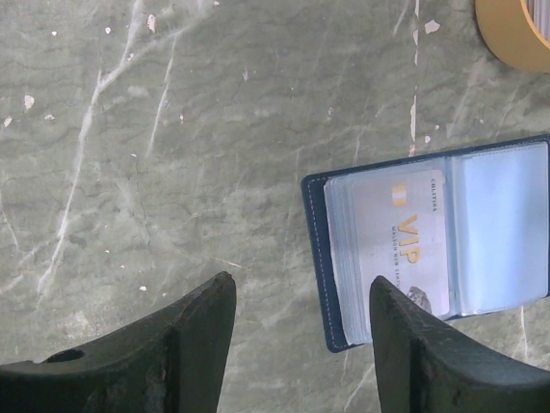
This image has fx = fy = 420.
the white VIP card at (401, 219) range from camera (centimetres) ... 22.7
